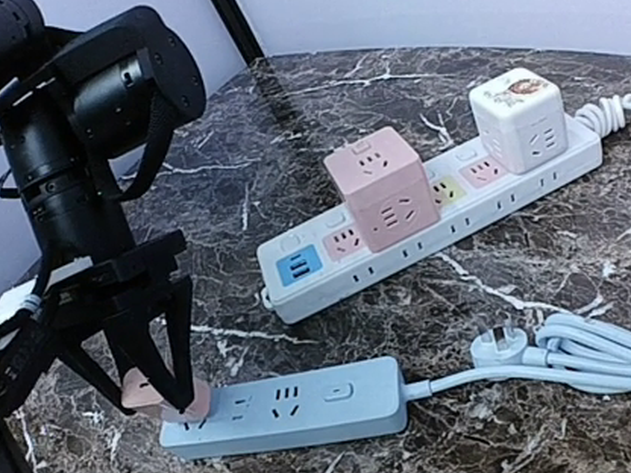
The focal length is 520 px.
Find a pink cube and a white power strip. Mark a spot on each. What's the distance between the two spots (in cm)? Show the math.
Pink cube: pixel (378, 175), depth ≈ 34.6 cm
White power strip: pixel (345, 402), depth ≈ 31.0 cm
Gap across the image ≈ 14.8 cm
Depth gap = 34.6 - 31.0 = 3.6 cm
Straight-line distance = √(gap across the image² + depth gap²) = √(14.8² + 3.6²) = 15.2 cm
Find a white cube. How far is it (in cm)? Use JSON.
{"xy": [521, 117], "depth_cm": 33.7}
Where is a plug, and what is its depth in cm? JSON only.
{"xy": [502, 344], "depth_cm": 29.5}
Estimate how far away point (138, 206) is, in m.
0.680
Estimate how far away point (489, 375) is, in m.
0.292
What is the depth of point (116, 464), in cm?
38.5
